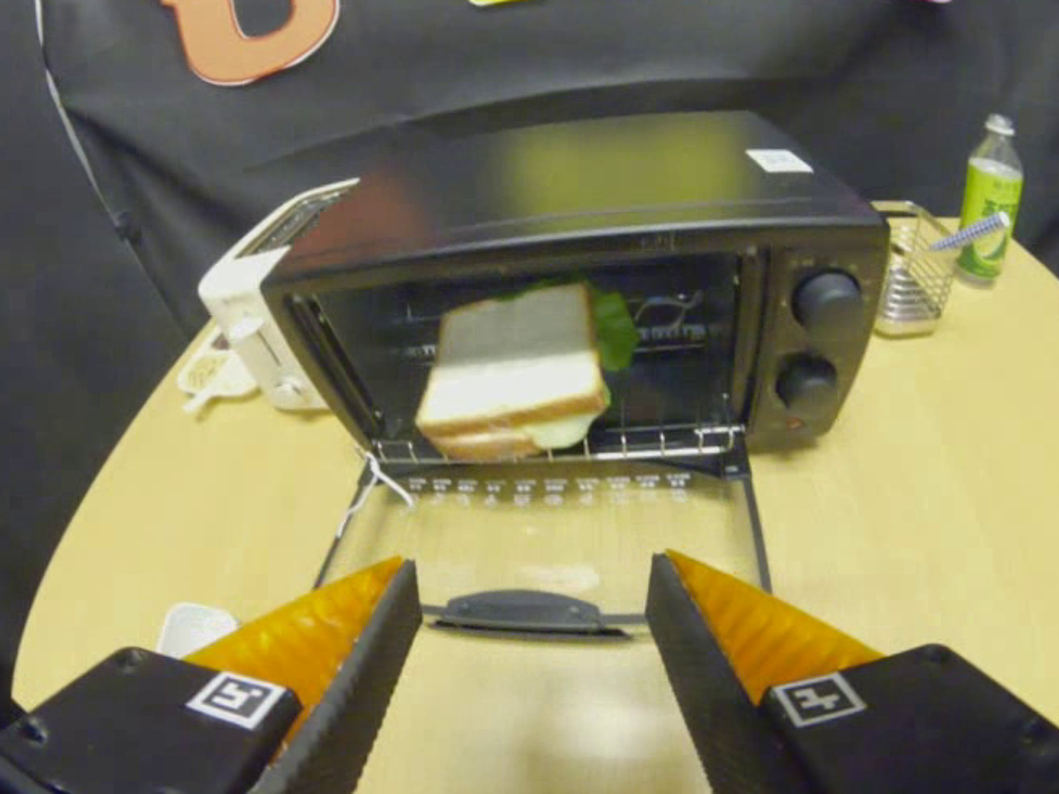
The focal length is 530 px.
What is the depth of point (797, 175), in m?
0.253
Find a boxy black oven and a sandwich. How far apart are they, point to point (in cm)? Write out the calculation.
Boxy black oven: at (608, 256), depth: about 23.6 cm
Sandwich: at (514, 380), depth: about 29.4 cm
Offset in the image plane: about 8.0 cm
Depth offset = 29.4 - 23.6 = 5.8 cm
Total distance = sqrt(offset in the image plane^2 + depth offset^2) = sqrt(8.0^2 + 5.8^2) = 9.9 cm
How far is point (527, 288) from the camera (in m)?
0.338
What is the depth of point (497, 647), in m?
0.263
